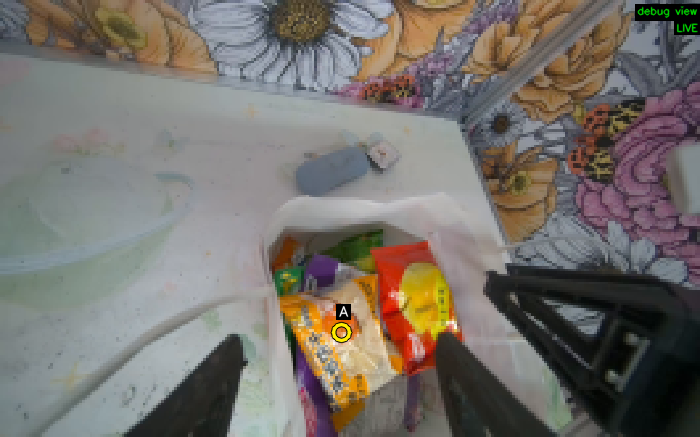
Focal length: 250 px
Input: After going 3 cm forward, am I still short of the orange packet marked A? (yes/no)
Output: Yes
